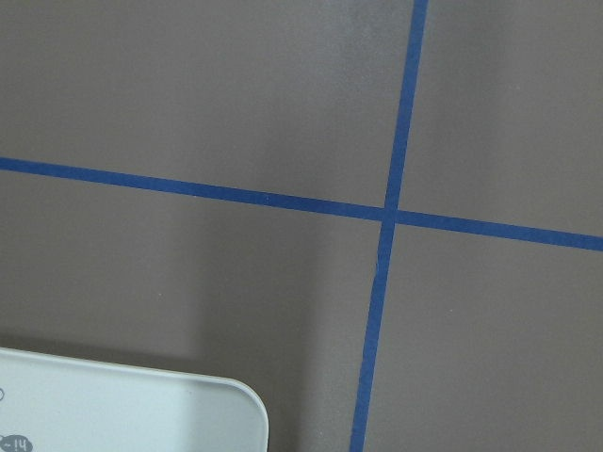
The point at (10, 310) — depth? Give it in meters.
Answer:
0.349 m
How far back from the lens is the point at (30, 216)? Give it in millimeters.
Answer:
348 mm
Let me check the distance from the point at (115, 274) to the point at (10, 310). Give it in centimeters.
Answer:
9.3 cm
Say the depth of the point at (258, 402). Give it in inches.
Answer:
12.6 in
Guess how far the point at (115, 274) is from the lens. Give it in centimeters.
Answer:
34.2 cm
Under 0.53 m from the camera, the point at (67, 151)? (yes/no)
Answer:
yes
